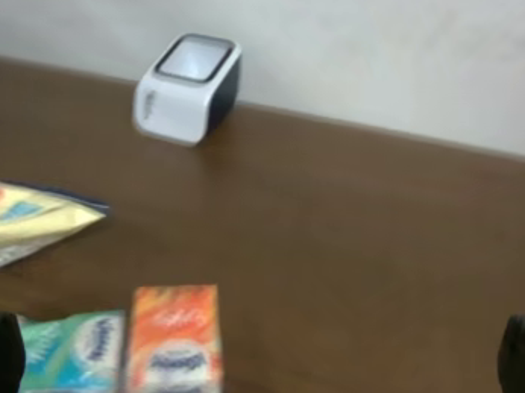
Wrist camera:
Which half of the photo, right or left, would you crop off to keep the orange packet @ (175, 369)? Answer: right
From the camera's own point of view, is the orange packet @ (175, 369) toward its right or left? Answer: left
